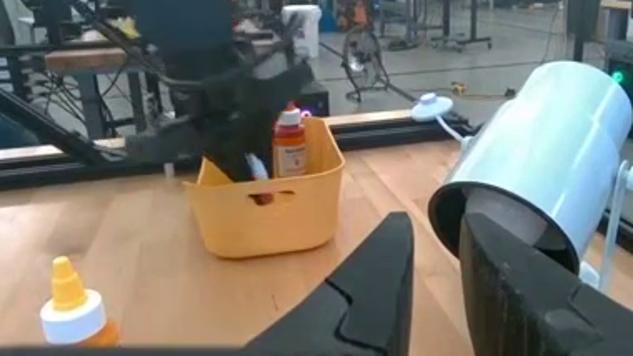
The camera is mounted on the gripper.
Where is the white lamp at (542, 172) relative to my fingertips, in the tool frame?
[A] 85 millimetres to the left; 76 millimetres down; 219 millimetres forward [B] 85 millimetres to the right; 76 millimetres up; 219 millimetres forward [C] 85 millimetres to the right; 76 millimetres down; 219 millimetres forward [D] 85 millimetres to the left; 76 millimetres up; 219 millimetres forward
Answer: C
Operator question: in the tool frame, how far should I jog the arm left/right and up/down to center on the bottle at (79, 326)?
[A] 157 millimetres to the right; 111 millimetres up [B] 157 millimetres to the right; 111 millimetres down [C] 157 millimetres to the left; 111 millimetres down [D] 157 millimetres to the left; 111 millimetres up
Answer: C
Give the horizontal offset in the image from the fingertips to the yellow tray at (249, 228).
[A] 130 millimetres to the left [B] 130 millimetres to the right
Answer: A
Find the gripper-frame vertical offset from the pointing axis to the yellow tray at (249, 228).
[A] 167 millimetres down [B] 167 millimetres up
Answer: A
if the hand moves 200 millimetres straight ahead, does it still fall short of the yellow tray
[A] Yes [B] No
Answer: A
